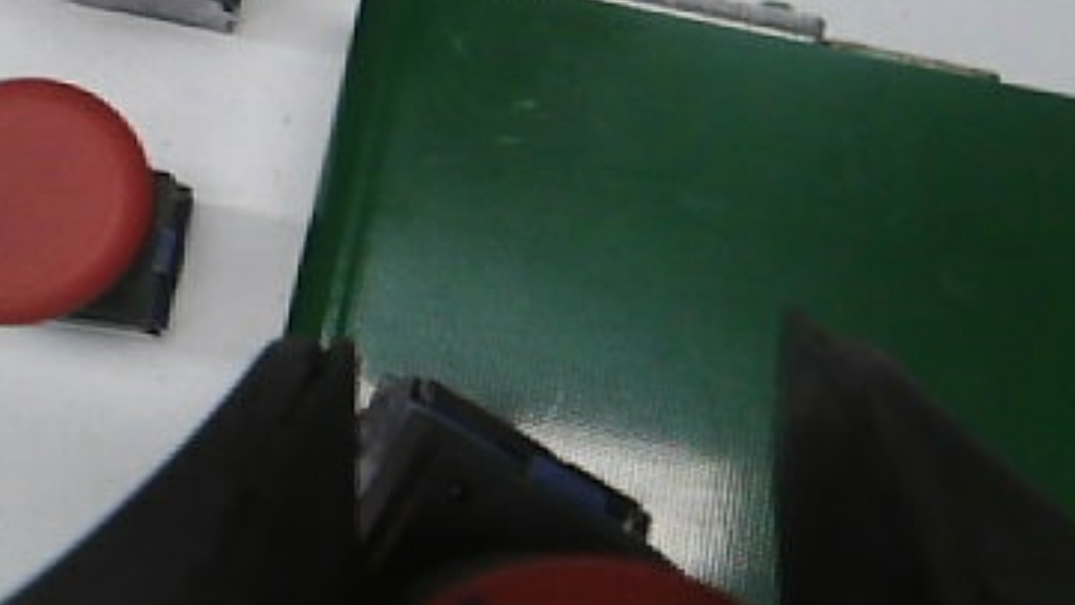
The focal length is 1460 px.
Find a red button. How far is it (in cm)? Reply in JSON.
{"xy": [25, 183], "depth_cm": 22.1}
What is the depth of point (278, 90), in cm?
30.5
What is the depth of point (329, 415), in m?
0.112
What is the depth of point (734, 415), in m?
0.235
